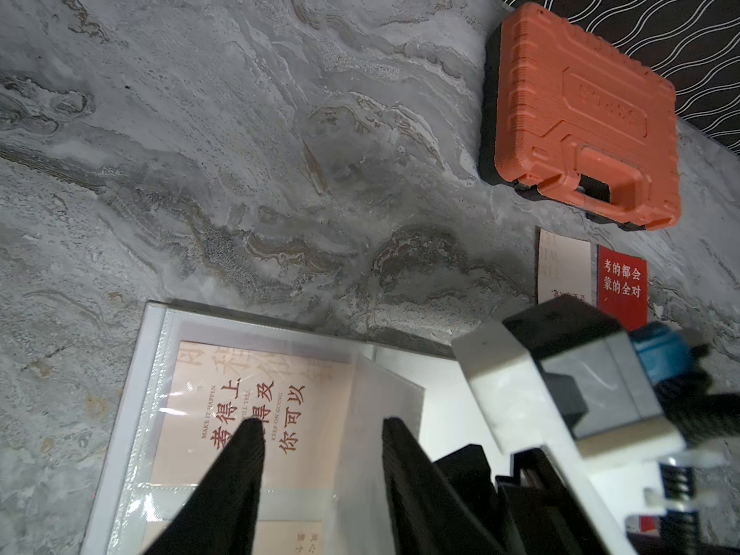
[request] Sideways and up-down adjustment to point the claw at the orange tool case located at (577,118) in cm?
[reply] right by 27.6cm, up by 6.7cm
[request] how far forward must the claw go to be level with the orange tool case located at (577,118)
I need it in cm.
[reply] 30.6cm
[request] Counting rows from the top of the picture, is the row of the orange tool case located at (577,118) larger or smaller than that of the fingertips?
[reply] smaller
